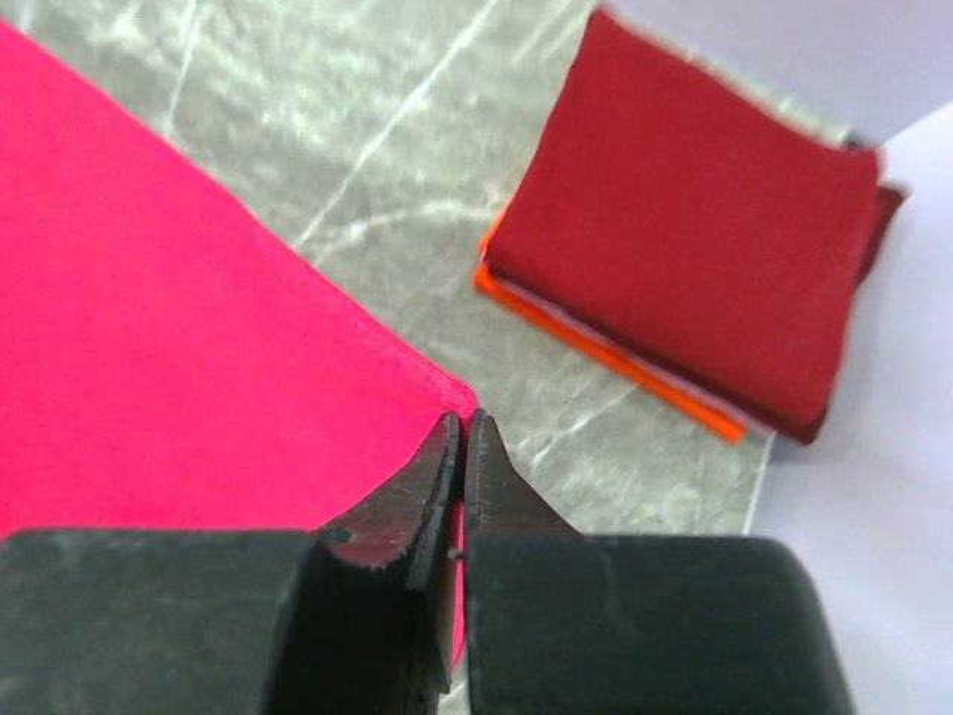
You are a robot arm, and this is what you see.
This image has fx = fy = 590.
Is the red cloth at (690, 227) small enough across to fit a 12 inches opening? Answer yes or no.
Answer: Yes
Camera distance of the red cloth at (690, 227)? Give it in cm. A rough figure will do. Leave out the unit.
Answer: 38
